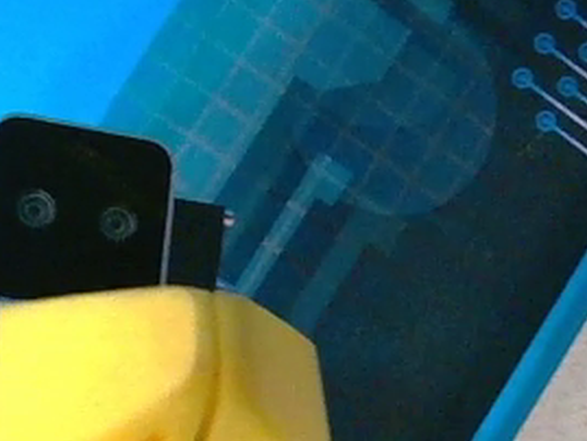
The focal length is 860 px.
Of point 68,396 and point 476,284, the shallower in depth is point 68,396.
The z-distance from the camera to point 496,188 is 76.4cm.
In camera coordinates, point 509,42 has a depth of 77.0cm.
